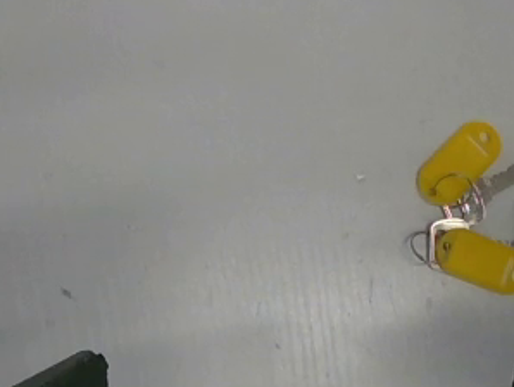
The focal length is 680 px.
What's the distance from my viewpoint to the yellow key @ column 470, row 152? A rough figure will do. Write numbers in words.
Thirty-one centimetres

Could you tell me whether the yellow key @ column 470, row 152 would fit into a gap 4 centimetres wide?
Yes

